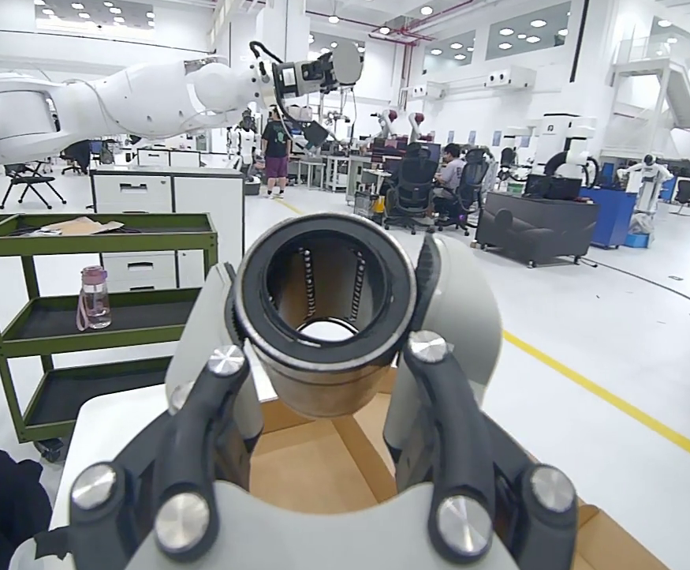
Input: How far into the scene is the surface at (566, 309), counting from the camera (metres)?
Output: 2.535 metres.
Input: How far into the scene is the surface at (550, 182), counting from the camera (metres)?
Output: 3.224 metres.
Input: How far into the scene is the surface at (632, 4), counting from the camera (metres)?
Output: 4.190 metres.
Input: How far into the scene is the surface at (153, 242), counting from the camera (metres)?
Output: 1.090 metres.
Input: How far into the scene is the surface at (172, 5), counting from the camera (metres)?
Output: 6.066 metres.
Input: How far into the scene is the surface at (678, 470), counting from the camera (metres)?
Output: 1.285 metres.
